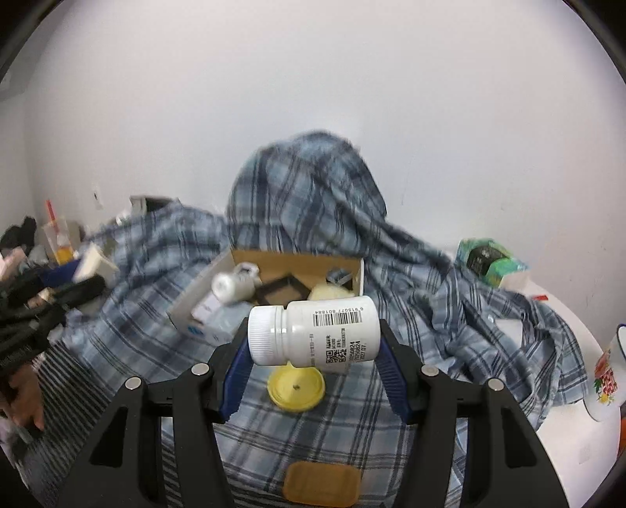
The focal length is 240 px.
Given the point at column 230, row 165 and the point at column 150, row 240, the farther one from the lens is the point at column 230, row 165.
Of the point at column 283, row 444 and the point at column 475, row 164, the one nearer the lens is the point at column 283, row 444.
The range from the camera to the point at column 273, row 373 is 0.236 meters.
The point at column 469, row 376 is at a depth of 0.188 meters.
Looking through the camera, the point at column 243, row 293 is about 0.320 meters away.
The estimated distance from the point at column 243, row 293 to the point at column 283, row 444 is 0.203 meters.
The point at column 150, row 240 lies at a distance from the point at column 469, row 376 of about 0.573 meters.
